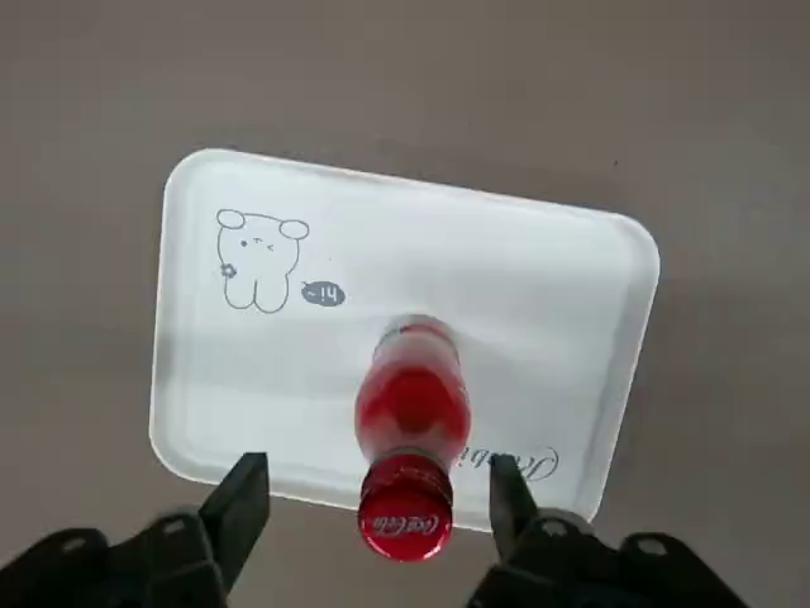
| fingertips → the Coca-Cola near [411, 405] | 4 centimetres |
